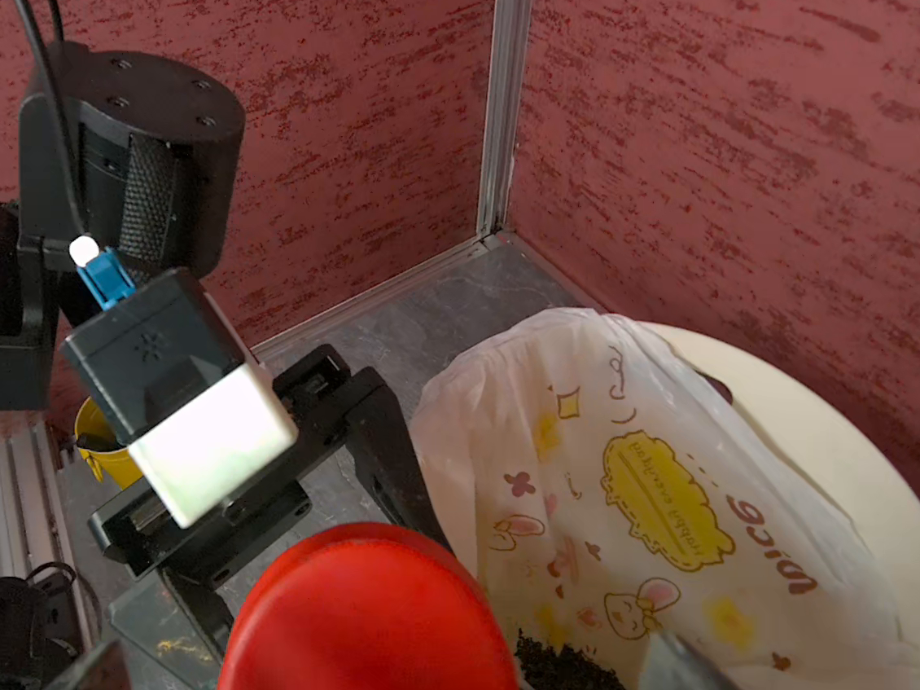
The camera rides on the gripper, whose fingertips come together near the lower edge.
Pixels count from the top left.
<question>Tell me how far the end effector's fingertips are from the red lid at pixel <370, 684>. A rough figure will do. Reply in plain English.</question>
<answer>That's about 0.02 m.</answer>
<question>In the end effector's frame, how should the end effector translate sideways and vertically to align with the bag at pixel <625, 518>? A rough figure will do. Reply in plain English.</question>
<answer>The gripper should go 0.18 m right and 0.19 m down.</answer>
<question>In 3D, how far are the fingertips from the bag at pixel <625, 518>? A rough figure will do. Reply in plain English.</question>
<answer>0.36 m from the fingertips.</answer>
